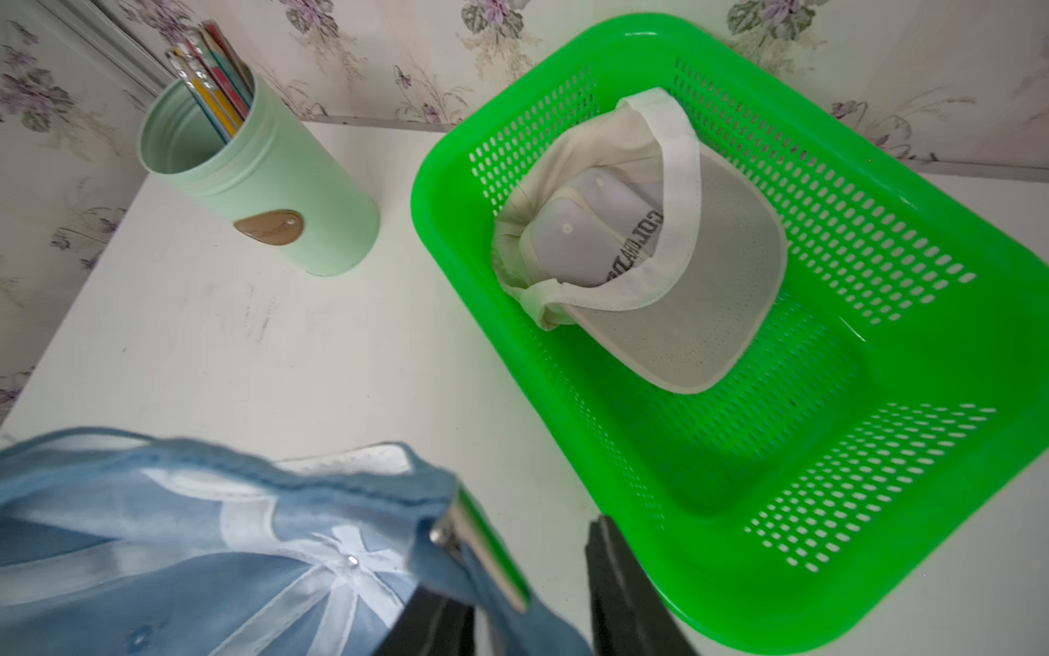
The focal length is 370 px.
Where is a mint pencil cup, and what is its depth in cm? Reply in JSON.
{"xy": [271, 181], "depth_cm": 29.0}
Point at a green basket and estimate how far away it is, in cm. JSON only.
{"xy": [781, 488], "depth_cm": 25.6}
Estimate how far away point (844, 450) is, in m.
0.244
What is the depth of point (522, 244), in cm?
30.9
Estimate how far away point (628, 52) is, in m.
0.311
